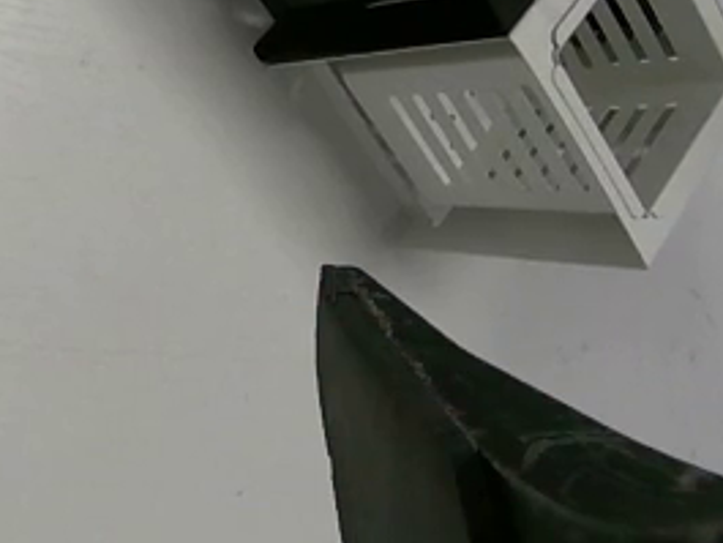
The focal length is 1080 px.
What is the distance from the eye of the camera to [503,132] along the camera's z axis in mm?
406

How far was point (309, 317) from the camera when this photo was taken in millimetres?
477

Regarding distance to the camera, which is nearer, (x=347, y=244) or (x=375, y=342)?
(x=375, y=342)

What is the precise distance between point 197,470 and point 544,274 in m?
0.23

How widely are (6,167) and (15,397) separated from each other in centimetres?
8.5

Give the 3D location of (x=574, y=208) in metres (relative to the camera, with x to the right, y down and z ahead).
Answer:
(0.076, -0.024, 0.414)

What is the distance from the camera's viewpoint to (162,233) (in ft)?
1.38

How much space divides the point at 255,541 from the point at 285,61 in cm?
20.3

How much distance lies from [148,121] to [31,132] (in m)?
0.05

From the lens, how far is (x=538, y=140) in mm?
393

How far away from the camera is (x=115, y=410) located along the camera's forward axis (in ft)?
1.36

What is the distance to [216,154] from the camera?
43.5 cm

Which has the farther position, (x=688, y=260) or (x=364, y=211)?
(x=688, y=260)

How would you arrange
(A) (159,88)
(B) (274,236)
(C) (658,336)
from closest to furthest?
(A) (159,88), (B) (274,236), (C) (658,336)

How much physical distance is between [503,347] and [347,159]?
14.0cm

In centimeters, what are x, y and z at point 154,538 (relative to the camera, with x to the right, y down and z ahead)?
(-8.3, 10.7, 43.3)

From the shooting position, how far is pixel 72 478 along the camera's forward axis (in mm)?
404

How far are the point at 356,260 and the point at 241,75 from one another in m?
0.10

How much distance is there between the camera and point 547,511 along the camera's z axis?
0.07 m

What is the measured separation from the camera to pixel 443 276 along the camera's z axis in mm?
531

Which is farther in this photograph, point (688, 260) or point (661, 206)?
point (688, 260)

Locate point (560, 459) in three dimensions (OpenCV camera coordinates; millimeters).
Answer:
(14, 14, 85)

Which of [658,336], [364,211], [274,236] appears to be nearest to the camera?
[274,236]
